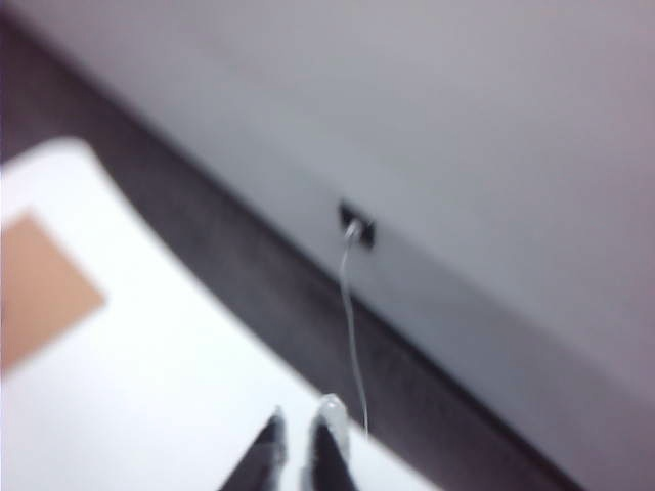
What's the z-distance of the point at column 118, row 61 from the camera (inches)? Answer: 55.3 in
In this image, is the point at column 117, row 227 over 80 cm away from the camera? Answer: No
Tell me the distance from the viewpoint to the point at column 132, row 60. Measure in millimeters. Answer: 1303 mm
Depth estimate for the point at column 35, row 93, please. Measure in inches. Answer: 75.3 in
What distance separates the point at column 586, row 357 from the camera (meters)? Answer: 0.643 m
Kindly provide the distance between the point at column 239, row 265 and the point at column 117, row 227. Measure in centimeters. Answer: 82.6 cm
